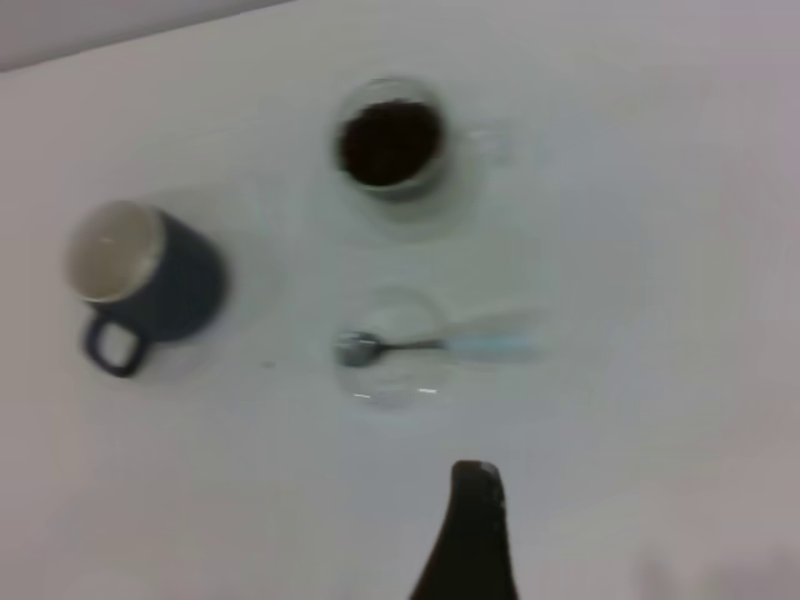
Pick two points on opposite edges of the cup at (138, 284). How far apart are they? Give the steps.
True size ≈ 10.7 cm
Edge pixels: (91, 214), (176, 339)
Size in the image = √((176 − 91)² + (339 − 214)²) = 151 px
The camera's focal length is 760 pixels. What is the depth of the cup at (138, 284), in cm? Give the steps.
Distance = focal length × true size / size in the image = 760 × 10.7 / 151 = 53.9 cm
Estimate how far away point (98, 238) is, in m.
0.544
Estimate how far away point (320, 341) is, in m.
0.556
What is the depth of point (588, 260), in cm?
52.2
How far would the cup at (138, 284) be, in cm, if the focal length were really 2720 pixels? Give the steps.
Distance = focal length × true size / size in the image = 2720 × 10.7 / 151 = 192.7 cm
